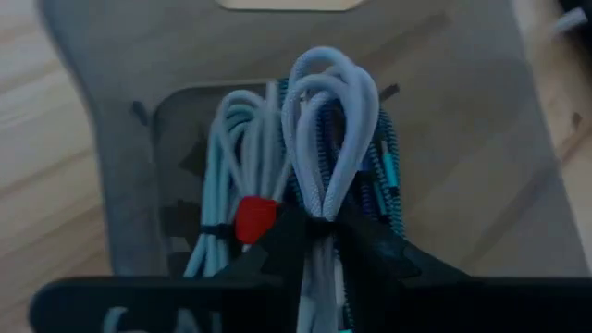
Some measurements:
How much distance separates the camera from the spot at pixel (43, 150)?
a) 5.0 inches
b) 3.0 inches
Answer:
a
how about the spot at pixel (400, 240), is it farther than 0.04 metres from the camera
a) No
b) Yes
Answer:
b
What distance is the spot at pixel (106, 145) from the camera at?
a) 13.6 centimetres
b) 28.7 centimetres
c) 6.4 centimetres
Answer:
a
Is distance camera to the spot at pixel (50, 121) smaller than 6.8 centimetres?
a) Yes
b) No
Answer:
b
